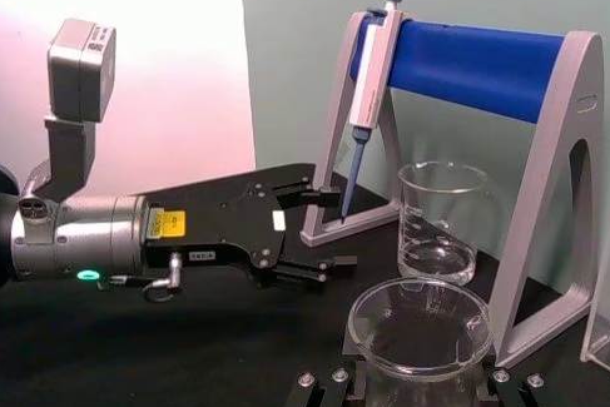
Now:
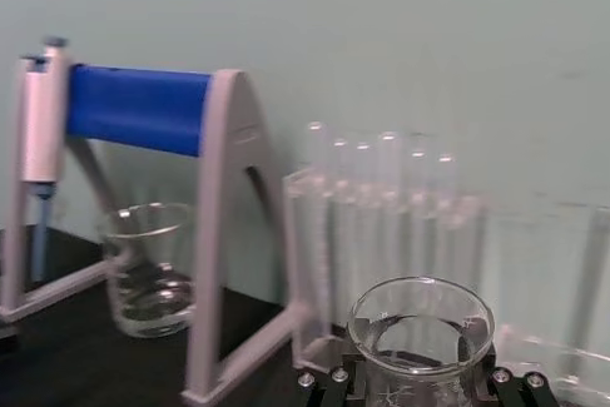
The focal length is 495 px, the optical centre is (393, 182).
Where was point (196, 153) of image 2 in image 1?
[532, 118]
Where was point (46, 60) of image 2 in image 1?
[384, 14]
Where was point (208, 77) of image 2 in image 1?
[560, 38]
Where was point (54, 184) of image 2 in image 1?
[371, 131]
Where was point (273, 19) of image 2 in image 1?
out of view
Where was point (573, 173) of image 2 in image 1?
out of view
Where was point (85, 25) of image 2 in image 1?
out of view
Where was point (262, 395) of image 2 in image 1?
[548, 378]
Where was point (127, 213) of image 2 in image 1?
[421, 167]
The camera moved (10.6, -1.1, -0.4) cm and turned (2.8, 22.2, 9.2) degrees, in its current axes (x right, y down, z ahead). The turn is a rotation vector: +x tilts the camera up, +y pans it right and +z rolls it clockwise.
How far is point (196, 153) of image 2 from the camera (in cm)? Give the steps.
In image 1: (532, 118)
Lens distortion: small
Without the rotation = (532, 118) rotated by (-2.8, -22.2, -9.2) degrees = (327, 139)
Shift in x = 327 − 196 = 131 px
Pixels from centre = 327 − 393 = -66 px
Depth = (focal length × move right − pixels from centre × move ahead) / shift = (495 × 10.6 − (-66) × (-0.4)) / 131 = (5247 − 26.4) / 131 = 5220.6 / 131 = 39.9 cm
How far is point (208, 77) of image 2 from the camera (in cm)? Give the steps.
In image 1: (560, 38)
Lens distortion: small
Without the rotation = (560, 38) rotated by (-2.8, -22.2, -9.2) degrees = (341, 61)
Shift in x = 341 − 208 = 133 px
Pixels from centre = 341 − 393 = -52 px
Depth = (focal length × move right − pixels from centre × move ahead) / shift = (495 × 10.6 − (-52) × (-0.4)) / 133 = (5247 − 20.8) / 133 = 5226.2 / 133 = 39.3 cm
